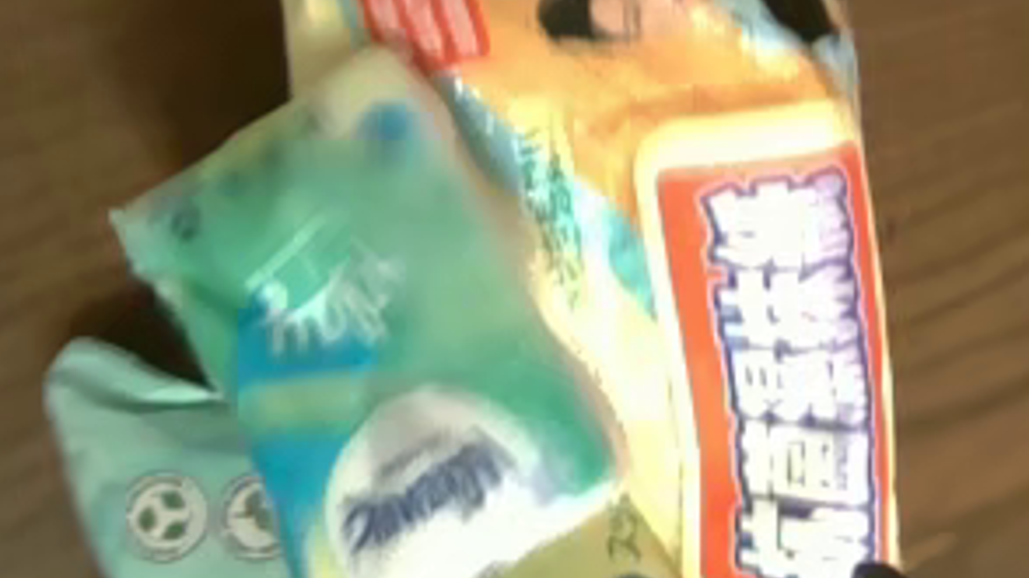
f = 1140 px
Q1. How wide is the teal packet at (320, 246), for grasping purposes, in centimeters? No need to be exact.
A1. ~4 cm.

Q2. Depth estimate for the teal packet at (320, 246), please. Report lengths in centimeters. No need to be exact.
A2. ~15 cm.

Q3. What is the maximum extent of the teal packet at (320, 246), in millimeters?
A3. ~70 mm.

